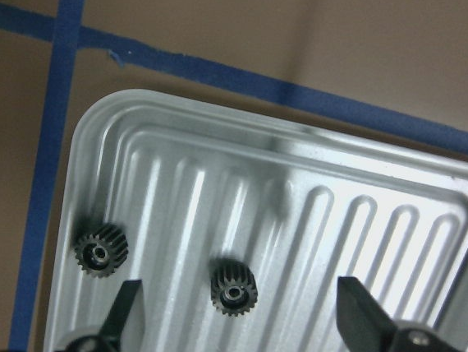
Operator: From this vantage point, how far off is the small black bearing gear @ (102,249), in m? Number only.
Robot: 0.171
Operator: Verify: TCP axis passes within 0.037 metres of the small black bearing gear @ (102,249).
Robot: Nope.
